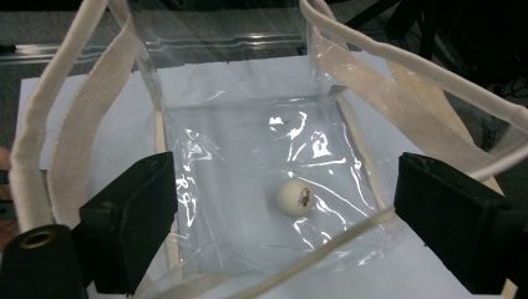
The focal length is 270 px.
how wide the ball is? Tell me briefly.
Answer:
The physical width of the ball comes out to 42 mm.
